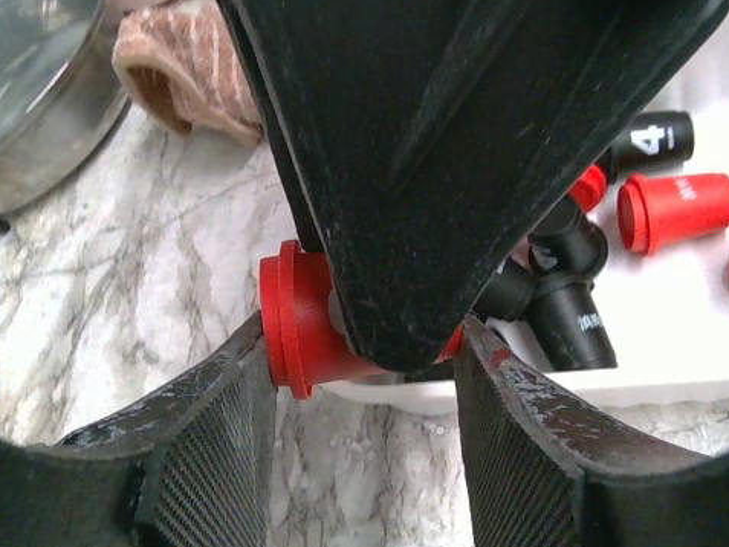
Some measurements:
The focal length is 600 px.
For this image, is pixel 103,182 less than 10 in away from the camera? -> no
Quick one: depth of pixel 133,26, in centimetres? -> 36.4 cm
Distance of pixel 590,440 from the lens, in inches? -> 2.9 in
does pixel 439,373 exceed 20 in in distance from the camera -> no
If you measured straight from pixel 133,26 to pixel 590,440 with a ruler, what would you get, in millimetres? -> 378 mm
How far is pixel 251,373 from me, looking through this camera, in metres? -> 0.108 m
